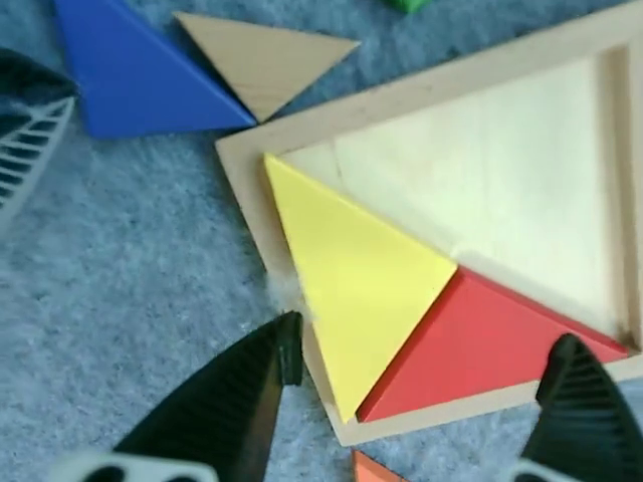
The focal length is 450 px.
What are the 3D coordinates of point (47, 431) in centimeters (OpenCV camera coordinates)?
(-11.2, 7.5, 17.8)

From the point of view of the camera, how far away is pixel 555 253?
14.6cm

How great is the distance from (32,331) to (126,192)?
67mm

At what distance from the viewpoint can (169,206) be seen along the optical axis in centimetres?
14.2

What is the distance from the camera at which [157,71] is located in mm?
118

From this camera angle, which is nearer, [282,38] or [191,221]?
[282,38]

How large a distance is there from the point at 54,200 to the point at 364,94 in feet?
0.328

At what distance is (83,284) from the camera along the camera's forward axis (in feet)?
0.501

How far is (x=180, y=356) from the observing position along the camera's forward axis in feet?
0.539

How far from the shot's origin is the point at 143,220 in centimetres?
14.4

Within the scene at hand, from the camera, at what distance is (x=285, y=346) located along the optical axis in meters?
0.109

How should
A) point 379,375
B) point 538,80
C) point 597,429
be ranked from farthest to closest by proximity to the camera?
1. point 379,375
2. point 538,80
3. point 597,429

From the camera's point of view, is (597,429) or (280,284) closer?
(597,429)

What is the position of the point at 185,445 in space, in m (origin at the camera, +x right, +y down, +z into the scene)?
(-0.025, 0.035, 0.079)

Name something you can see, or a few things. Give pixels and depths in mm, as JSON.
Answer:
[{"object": "yellow triangle", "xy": [352, 282], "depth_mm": 143}]

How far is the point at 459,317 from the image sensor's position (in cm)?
14.8

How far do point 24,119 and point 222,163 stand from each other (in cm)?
4.7

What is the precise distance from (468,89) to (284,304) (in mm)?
83
